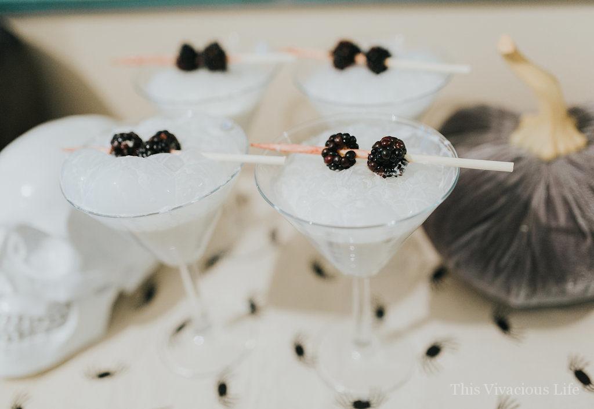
Query: What is the distance between the camera and the glass rim at column 368, row 116 in cm? Answer in JSON.
Result: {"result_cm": 39.7}
Query: Find out if the blackberry at column 159, row 144 is farther than 67 cm from the camera
Answer in JSON.
Result: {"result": false}
Query: Could you estimate how far the gold pumpkin stem at column 550, row 113 is from the camera in cm? Answer in JSON.
Result: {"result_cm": 41.7}
Query: What distance separates the black plastic spider at column 361, row 401 from the camera in cm? Answer in JSON.
Result: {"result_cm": 41.0}
